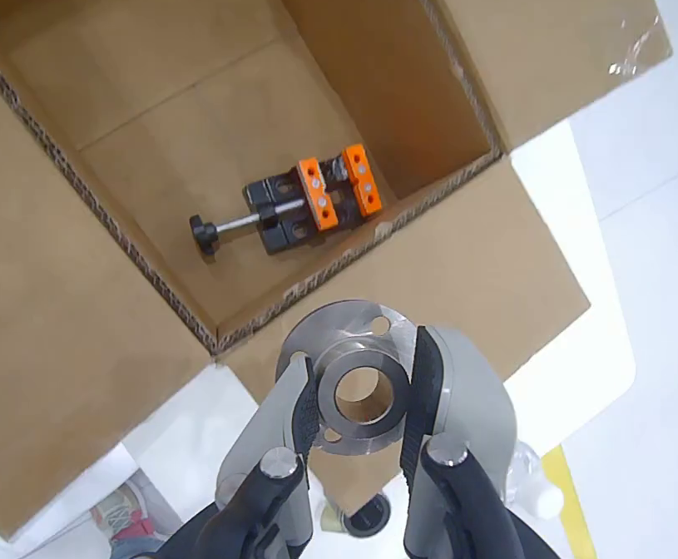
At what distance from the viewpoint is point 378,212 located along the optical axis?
37.7cm

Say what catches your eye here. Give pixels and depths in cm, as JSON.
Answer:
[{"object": "small vise", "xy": [301, 209], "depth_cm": 37.4}, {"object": "flange", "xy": [352, 332], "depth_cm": 12.0}]

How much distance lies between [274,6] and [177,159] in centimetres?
17.1

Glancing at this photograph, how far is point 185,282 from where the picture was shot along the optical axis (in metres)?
0.368

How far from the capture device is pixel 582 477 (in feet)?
4.177

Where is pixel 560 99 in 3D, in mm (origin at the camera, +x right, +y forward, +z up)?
(144, 262, 116)

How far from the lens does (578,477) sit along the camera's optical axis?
1.268 metres

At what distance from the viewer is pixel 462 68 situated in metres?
0.264

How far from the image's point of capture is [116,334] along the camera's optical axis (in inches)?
7.73

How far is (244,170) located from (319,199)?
3.23 inches

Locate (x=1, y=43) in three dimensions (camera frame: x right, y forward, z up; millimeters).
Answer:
(-268, 332, 187)

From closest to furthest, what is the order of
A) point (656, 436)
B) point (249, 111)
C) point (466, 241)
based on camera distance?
point (466, 241) → point (249, 111) → point (656, 436)

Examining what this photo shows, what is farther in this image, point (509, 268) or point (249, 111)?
point (249, 111)

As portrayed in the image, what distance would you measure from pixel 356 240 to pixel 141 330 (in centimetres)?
14.5

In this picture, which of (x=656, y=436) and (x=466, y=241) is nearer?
(x=466, y=241)

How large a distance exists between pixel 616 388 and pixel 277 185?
515 millimetres

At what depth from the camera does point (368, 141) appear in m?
0.400

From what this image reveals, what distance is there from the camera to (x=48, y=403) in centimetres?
17.7
